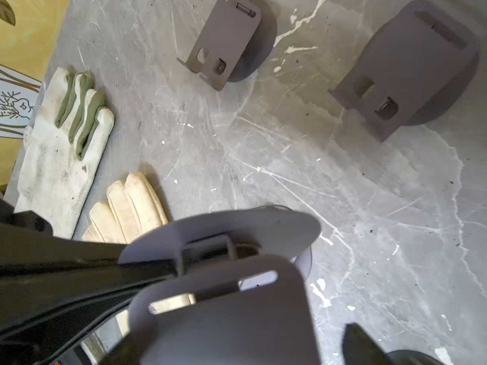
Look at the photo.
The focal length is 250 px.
### Give the lateral move that would center the gripper on the grey sheet-metal phone stand at column 410, row 74. Measure in centimetres.
right by 12.6

### From the wrist camera's point of view, how high or low is the grey sheet-metal phone stand at column 410, row 74 relative to the gripper's aim in centimetres?
up by 7.9

